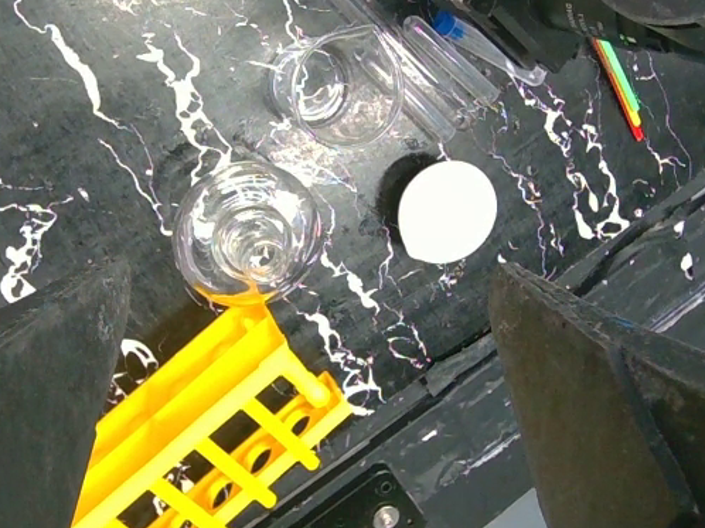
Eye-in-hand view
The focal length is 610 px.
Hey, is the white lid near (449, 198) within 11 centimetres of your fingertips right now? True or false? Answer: false
